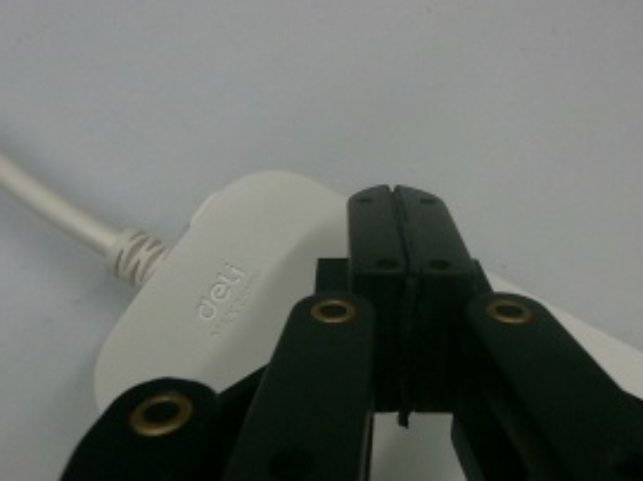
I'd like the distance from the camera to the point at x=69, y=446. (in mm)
125 millimeters
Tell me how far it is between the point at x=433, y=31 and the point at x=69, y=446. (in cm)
17.2 centimeters
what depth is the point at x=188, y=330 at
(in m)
0.106 meters
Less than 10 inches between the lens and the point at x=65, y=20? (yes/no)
yes
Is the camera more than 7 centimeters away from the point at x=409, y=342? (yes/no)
yes
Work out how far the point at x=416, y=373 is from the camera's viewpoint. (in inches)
3.4 inches
